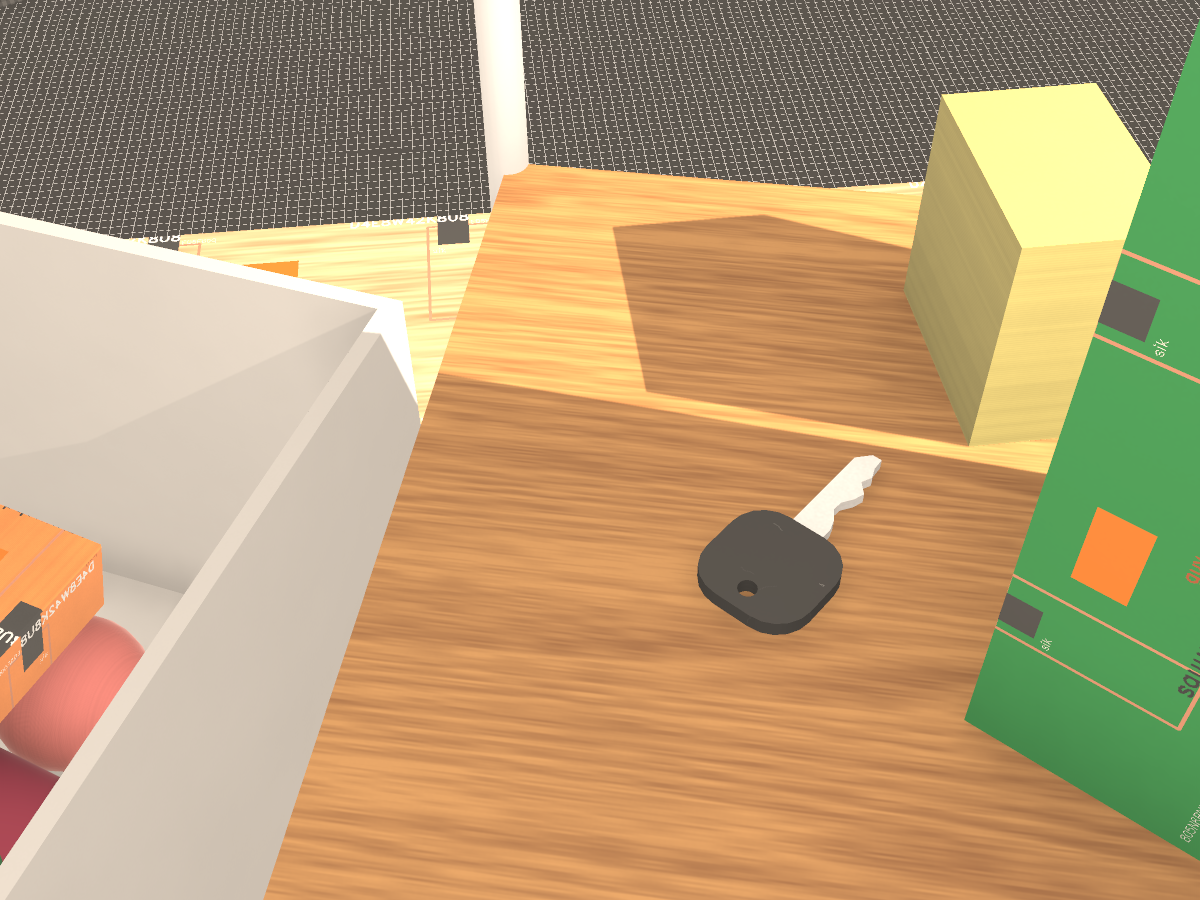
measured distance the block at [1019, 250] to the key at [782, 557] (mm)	74
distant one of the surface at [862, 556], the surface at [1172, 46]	surface at [1172, 46]
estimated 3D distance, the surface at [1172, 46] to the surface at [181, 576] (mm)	2226
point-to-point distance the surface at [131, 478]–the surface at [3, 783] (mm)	144
